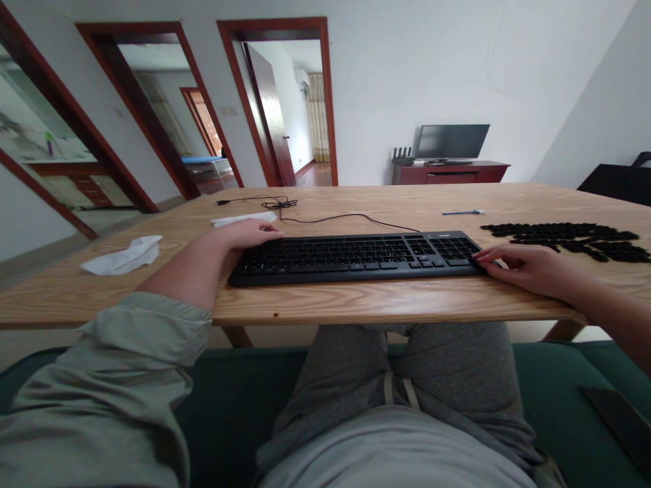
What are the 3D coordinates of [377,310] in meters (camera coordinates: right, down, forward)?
(0.069, 0.113, 0.265)

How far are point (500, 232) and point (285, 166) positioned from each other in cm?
311.3

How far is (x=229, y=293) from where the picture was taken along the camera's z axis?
32.3cm

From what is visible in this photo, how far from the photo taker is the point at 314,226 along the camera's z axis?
1.664 ft

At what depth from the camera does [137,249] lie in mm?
458

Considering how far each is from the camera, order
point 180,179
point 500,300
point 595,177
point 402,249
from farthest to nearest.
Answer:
1. point 180,179
2. point 595,177
3. point 402,249
4. point 500,300

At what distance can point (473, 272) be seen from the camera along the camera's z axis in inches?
12.02

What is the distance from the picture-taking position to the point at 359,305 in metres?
0.275

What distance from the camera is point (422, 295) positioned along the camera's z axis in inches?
10.99

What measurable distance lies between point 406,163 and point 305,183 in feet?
9.492

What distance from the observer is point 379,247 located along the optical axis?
1.227 ft

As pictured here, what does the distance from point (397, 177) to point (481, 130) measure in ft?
3.263

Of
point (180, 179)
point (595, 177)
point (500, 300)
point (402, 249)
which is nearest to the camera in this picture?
point (500, 300)

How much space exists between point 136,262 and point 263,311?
0.983 ft

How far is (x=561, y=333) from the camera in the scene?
60.5 cm

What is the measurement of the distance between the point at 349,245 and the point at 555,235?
0.427 metres

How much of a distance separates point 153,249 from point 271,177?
8.654 ft

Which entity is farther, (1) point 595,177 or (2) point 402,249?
(1) point 595,177

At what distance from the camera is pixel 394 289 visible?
295 mm

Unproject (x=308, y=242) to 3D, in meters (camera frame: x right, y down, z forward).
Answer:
(-0.030, -0.005, 0.409)

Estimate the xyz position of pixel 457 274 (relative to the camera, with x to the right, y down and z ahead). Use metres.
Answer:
(0.209, 0.063, 0.309)
